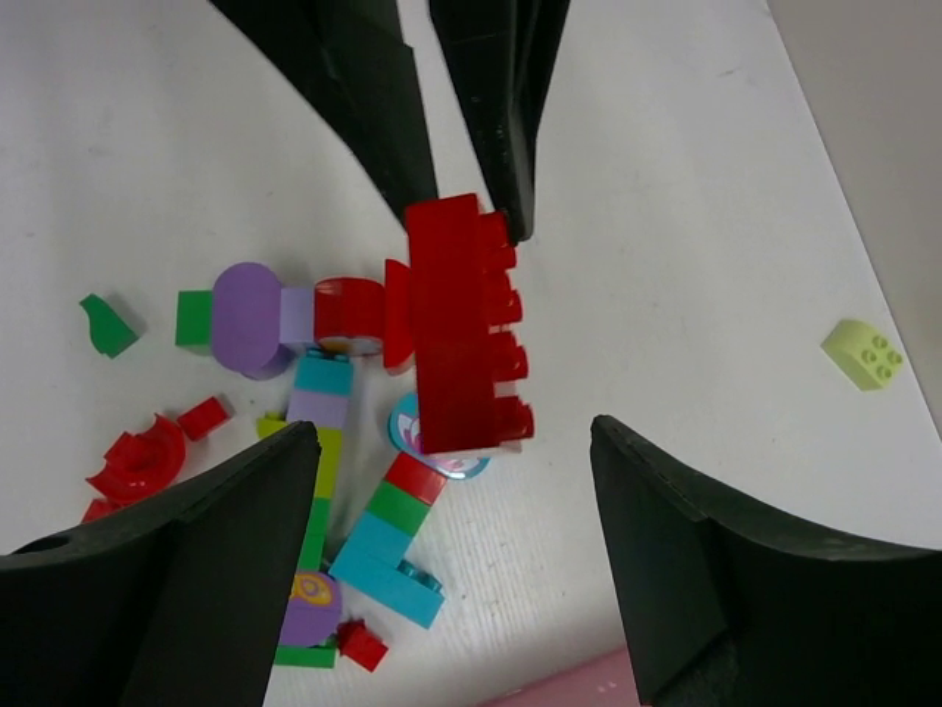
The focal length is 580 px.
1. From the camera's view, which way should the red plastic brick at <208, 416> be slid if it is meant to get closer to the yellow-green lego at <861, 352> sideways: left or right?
right
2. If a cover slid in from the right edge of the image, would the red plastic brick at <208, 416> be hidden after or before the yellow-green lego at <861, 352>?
after
